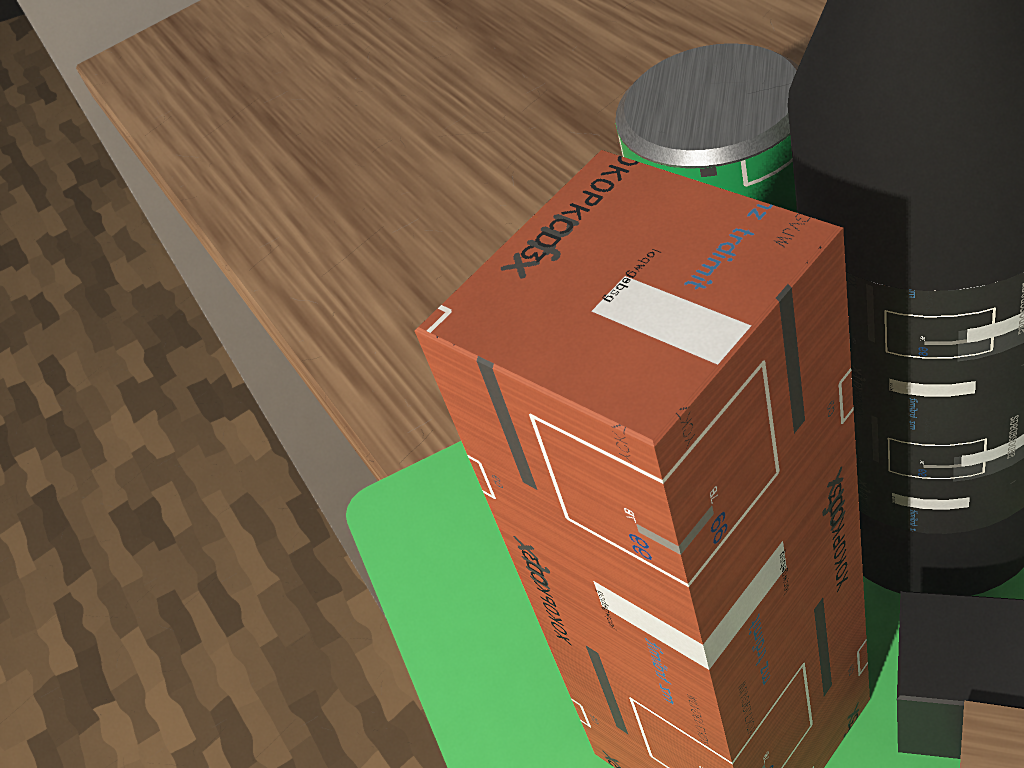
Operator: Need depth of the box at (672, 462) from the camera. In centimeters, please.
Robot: 23.6
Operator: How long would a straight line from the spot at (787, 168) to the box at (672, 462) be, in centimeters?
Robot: 24.5
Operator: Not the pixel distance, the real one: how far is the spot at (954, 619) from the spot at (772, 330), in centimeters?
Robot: 17.4
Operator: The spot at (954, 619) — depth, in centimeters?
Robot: 37.6
